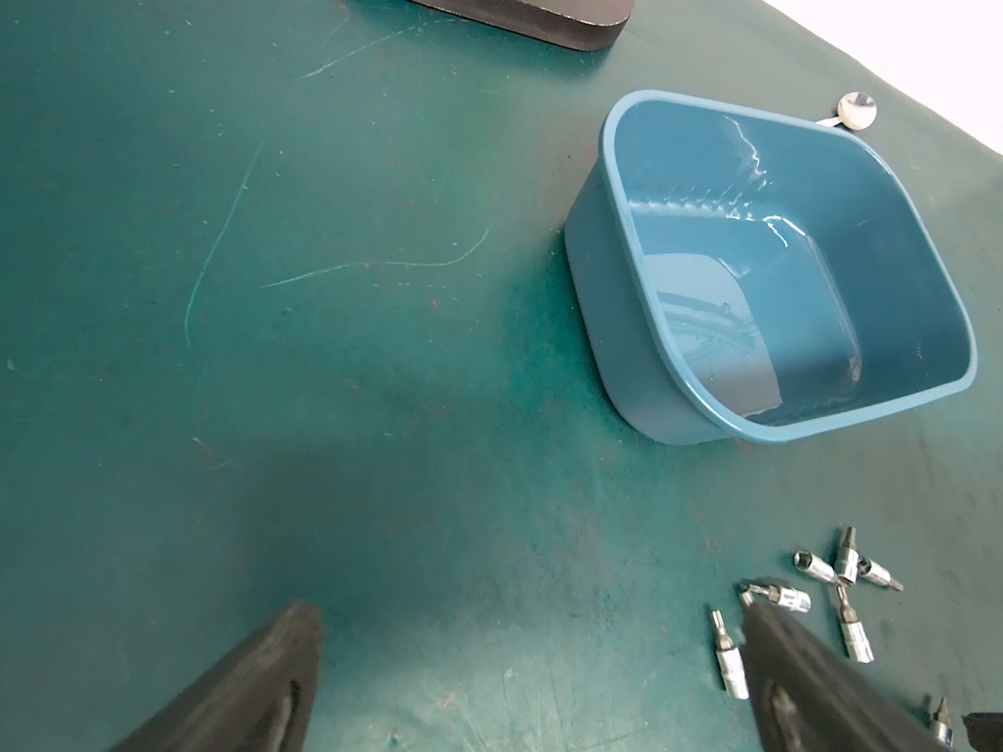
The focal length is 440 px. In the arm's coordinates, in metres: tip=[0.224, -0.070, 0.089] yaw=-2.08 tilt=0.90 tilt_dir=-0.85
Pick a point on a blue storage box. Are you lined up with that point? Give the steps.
Blue storage box: pixel (777, 318)
Going straight down, the gripper lands at: (451, 604)
Error right in the picture ~ 0.201 m
Error up in the picture ~ 0.150 m
Picture right, in the arm's axes = (cos(yaw), sin(yaw)) = (cos(-2.08), sin(-2.08)) = (-0.487, -0.873)
Picture up, in the arm's axes = (-sin(yaw), cos(yaw)) = (0.873, -0.487)
Move = error right * picture right + error up * picture up = 0.201 * (-0.487, -0.873) + 0.150 * (0.873, -0.487) = (0.033, -0.249) m
New position = tip + move = (0.224, -0.070) + (0.033, -0.249) = (0.257, -0.319) m
Distance to move = sqrt(0.033**2 + (-0.249)**2) = 0.251 m
Lined up (within 0.02 m)? 0.251 >= 0.02, so no
